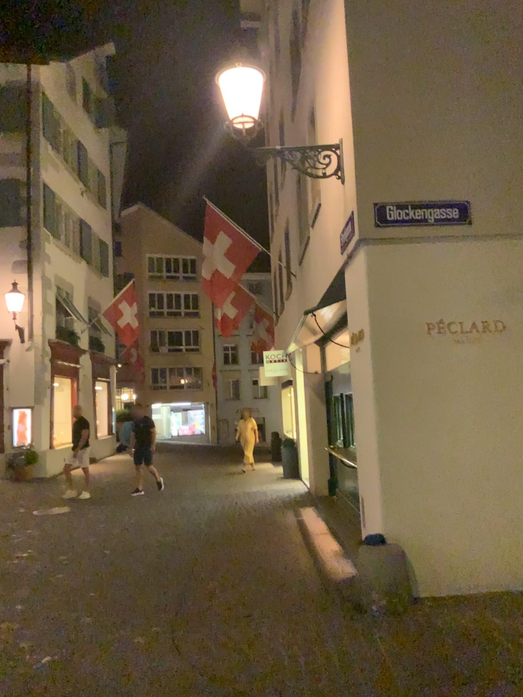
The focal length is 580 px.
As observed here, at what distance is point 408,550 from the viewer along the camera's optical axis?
4.92m

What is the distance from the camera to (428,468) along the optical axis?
4.81 meters

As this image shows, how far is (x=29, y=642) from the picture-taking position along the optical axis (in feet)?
13.2

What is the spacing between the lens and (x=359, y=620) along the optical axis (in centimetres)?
418

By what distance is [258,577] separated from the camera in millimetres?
4973

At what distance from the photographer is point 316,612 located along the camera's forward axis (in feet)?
14.1

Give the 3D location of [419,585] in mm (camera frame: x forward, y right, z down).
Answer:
(4930, 1349, 2073)

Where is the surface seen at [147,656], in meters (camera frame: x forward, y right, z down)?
(3.89, -0.76, 2.11)

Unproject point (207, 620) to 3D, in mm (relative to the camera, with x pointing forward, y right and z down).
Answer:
(4309, -395, 2075)

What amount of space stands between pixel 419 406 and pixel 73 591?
3262 mm

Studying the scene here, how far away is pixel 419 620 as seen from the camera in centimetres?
415

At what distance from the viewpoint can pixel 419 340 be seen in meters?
4.92

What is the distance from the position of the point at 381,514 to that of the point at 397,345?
1449 mm

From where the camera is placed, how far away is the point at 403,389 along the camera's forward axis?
489cm
